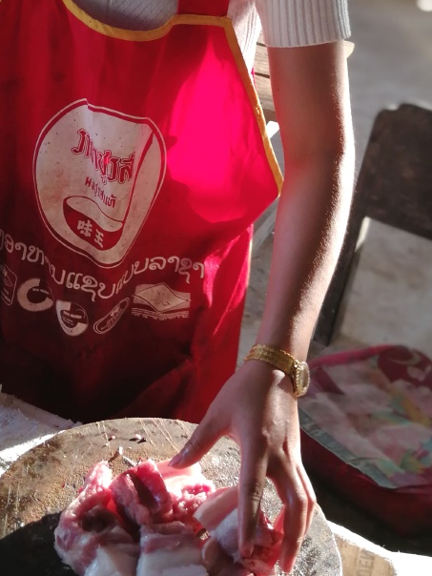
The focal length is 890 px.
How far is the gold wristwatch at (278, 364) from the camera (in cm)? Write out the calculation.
Edges: (251, 347), (309, 386)
Real size: about 5.9 cm
Apparent size = sqrt((309 - 251)^2 + (386 - 347)^2) = 70 px
Depth = focal length * real size / apparent size = 890 * 5.9 / 70 = 75.0 cm
